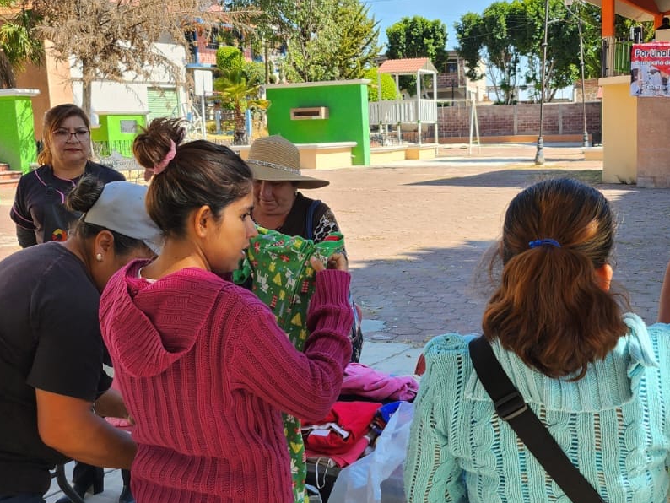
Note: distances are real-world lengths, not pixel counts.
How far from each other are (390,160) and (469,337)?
29533 mm

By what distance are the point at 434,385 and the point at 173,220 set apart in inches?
25.1

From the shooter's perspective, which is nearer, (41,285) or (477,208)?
(41,285)

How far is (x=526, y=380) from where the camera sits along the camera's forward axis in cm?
158

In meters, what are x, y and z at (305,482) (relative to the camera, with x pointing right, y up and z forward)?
(-0.08, -0.65, 2.43)

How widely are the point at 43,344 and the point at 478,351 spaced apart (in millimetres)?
987

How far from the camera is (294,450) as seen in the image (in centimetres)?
226

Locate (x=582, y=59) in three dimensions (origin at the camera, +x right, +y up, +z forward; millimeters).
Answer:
(13811, 10719, 46481)

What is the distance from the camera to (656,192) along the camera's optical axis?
17.4 meters

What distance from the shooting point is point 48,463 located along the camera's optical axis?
222 centimetres

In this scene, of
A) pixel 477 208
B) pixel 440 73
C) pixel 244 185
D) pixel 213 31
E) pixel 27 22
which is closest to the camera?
pixel 244 185

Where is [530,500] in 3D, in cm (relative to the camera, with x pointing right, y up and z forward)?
(38, -48, 162)

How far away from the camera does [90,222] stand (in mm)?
2109

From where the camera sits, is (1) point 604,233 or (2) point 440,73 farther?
(2) point 440,73

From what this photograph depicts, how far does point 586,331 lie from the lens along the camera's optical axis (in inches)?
60.8

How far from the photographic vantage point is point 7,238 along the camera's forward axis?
1373 centimetres

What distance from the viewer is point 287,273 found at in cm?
223

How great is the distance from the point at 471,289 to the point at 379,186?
19.6m

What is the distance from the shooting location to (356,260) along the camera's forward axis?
11.1 meters

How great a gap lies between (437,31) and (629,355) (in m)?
63.7

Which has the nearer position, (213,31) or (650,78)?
(650,78)

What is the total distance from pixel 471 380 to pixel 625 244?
33.3ft

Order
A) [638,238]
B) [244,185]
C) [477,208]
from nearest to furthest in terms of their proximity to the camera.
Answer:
[244,185] < [638,238] < [477,208]
